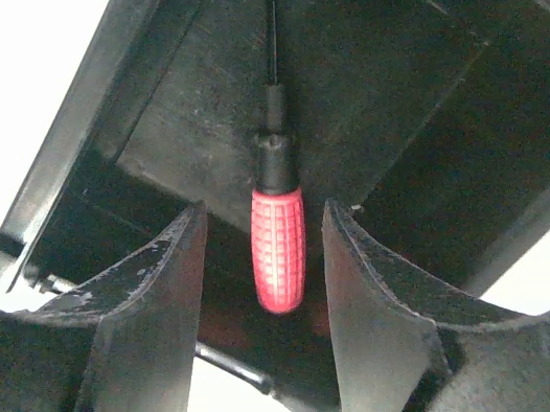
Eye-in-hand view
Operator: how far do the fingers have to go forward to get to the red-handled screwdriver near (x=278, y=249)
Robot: 0.7 cm.
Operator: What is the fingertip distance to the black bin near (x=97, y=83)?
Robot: 6.6 cm.
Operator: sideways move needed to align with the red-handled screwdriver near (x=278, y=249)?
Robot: Right 0.5 cm.
